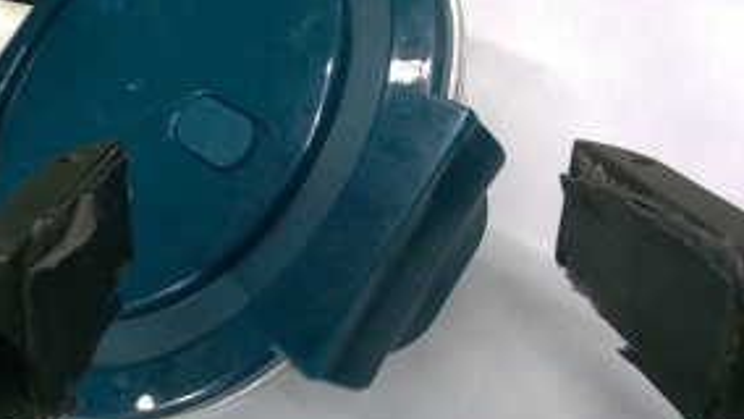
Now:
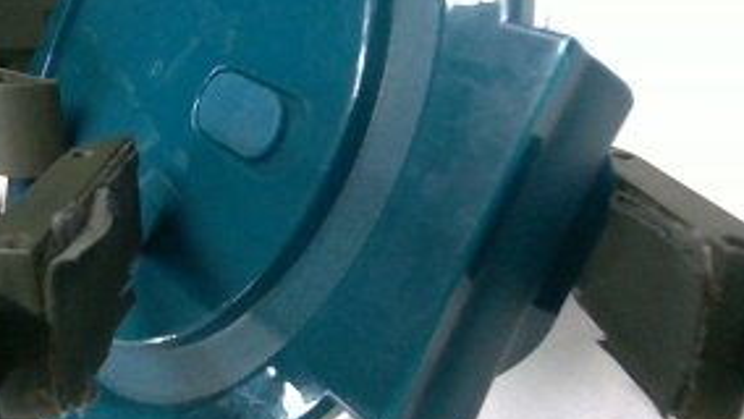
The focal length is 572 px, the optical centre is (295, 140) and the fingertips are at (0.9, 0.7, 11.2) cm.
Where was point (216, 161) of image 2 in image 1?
[189, 166]
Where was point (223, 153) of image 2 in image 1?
[197, 161]
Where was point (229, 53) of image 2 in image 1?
[210, 82]
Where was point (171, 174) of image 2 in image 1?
[146, 173]
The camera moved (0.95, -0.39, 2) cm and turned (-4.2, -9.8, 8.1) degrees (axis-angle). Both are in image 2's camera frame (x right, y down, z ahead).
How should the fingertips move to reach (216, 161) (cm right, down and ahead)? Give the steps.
Match in image 1: (189, 166)
Lens distortion: small
Corrected for the turn = (189, 166) rotated by (4.2, 9.8, -8.1) degrees = (289, 132)
Disparity in x = 289 - 216 = 73 px
Pixels from centre = 289 - 295 = -6 px
Depth = (focal length * move right - pixels from centre * move ahead) / disparity = (572 * 0.95 - (-6) * 2) / 73 = (543.4 - (-12)) / 73 = 555.4 / 73 = 7.6 cm
Right of the camera = (x - centre x) * depth / focal length = (216 - 295) * 7.6 / 572 = -1.0 cm
Down from the camera = (y - centre y) * depth / focal length = (161 - 140) * 7.6 / 572 = 0.3 cm
Offset = (right, down, depth) - fingertips = (-1.0, 0.3, 7.6) - (0.9, 0.7, 11.2) = (-1.9, -0.4, -3.6) cm
Between the fingers? maybe
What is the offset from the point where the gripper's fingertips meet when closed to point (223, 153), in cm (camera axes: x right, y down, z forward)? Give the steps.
Match in image 1: (197, 161)
Lens distortion: small
Corrected for the turn = (197, 161) rotated by (4.2, 9.8, -8.1) degrees = (296, 126)
Disparity in x = 296 - 223 = 73 px
Pixels from centre = 296 - 295 = 1 px
Depth = (focal length * move right - pixels from centre * move ahead) / disparity = (572 * 0.95 - 1 * 2) / 73 = (543.4 - 2) / 73 = 541.4 / 73 = 7.4 cm
Right of the camera = (x - centre x) * depth / focal length = (223 - 295) * 7.4 / 572 = -0.9 cm
Down from the camera = (y - centre y) * depth / focal length = (153 - 140) * 7.4 / 572 = 0.2 cm
Offset = (right, down, depth) - fingertips = (-0.9, 0.2, 7.4) - (0.9, 0.7, 11.2) = (-1.8, -0.5, -3.8) cm
Between the fingers? maybe
